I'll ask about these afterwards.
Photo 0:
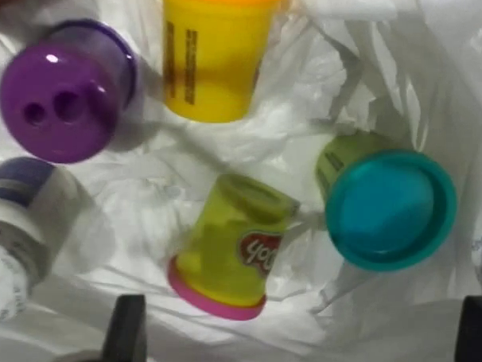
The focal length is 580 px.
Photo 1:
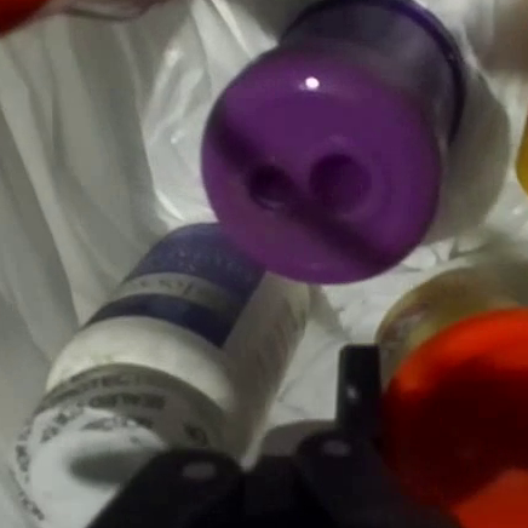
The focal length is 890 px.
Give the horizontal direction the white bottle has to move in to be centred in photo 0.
right
